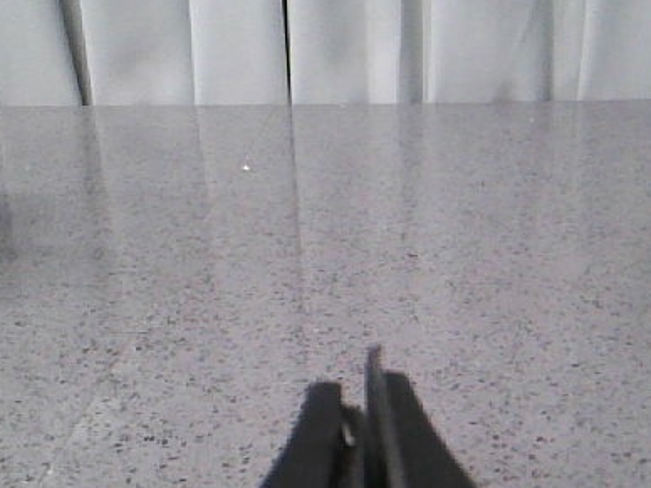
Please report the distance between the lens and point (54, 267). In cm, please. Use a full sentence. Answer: Point (54, 267) is at a depth of 44.2 centimetres.
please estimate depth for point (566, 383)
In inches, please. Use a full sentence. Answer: The distance between the lens and point (566, 383) is 12.6 inches.
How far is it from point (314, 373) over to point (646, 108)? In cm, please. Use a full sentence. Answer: The distance separating point (314, 373) and point (646, 108) is roughly 51.1 centimetres.
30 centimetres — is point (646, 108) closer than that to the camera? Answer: no
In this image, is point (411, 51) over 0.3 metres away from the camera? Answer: yes
